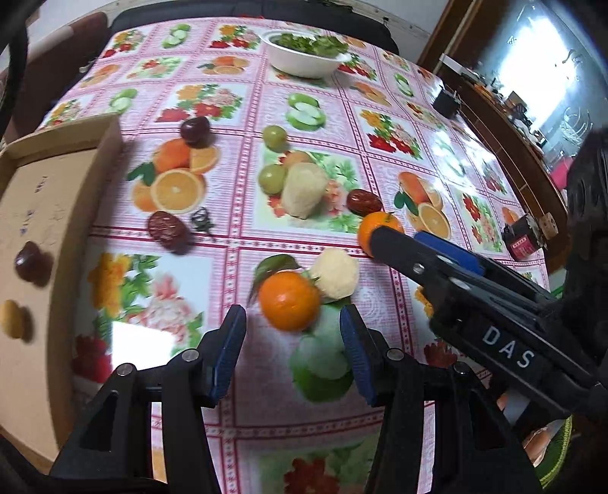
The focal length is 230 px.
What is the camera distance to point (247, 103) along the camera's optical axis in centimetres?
23.1

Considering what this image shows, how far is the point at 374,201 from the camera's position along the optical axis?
0.587 feet

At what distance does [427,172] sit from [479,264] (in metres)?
0.180

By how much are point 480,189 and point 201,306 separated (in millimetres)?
408

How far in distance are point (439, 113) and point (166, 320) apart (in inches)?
23.97

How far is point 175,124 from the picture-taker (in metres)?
0.196

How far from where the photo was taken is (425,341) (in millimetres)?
149

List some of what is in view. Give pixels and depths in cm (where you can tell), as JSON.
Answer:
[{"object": "pale round fruit", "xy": [334, 277], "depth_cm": 13.1}, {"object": "yellow fruit", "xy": [11, 317]}, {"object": "small jar", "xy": [526, 241]}, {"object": "cardboard tray", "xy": [110, 152], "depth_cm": 14.4}, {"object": "dark plum", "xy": [32, 262]}, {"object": "orange", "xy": [289, 300], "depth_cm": 11.5}]

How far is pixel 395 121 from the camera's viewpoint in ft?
0.952

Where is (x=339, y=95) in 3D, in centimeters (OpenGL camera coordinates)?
(6.9, 22.5, -28.5)

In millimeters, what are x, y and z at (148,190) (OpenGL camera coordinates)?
(-115, 47, -157)

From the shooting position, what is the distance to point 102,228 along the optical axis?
0.438ft

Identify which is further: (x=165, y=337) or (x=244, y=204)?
(x=244, y=204)

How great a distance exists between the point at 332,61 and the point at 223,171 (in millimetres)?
239

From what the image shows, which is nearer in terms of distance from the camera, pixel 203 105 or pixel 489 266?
pixel 489 266

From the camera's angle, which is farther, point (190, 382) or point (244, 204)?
point (244, 204)

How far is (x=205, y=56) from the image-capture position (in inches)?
10.89

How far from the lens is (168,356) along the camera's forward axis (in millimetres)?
112
